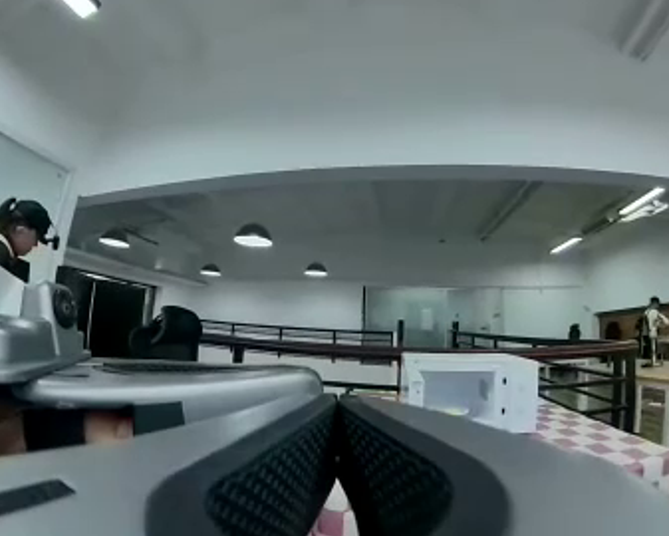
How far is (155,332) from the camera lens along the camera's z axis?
1137 millimetres

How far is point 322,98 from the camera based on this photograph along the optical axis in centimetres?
215.5

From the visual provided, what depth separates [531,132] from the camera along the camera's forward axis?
1.750m

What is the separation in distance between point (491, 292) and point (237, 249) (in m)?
5.803

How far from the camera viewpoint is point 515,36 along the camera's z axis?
6.210 feet

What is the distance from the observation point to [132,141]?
2.551m

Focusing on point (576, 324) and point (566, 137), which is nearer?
point (566, 137)

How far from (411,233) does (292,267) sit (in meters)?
2.787

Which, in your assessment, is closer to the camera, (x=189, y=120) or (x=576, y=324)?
(x=189, y=120)

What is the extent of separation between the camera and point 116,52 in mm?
2398

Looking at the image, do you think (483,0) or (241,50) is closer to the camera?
(483,0)

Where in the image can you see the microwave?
(471, 392)

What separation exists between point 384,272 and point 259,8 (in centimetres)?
523.3

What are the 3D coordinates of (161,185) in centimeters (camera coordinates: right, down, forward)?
(-147.7, -69.2, 231.5)

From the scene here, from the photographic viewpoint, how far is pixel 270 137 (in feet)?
7.099

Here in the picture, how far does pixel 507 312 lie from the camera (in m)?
5.738

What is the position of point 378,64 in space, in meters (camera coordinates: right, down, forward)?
(0.344, -1.639, 2.110)

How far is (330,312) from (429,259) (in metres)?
2.440
